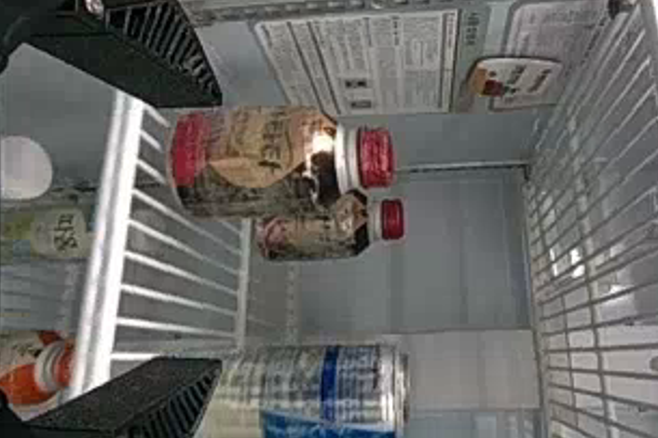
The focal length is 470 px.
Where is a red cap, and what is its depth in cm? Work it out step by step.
Position in the image: (376, 147)
Endpoints: (376, 128), (376, 186)
Apparent span = 186 − 128 = 58 px
Physical span ≈ 3.4 cm
Distance from the camera = focal length × physical span / apparent span = 470 × 3.4 / 58 = 27.6 cm
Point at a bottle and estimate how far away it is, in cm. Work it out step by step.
Position in the image: (264, 160)
Endpoints: (169, 162), (393, 162)
Apparent span = 393 − 169 = 224 px
Physical span ≈ 12.8 cm
Distance from the camera = focal length × physical span / apparent span = 470 × 12.8 / 224 = 26.9 cm
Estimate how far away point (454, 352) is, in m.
0.52
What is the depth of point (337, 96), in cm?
40.8
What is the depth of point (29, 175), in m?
0.30
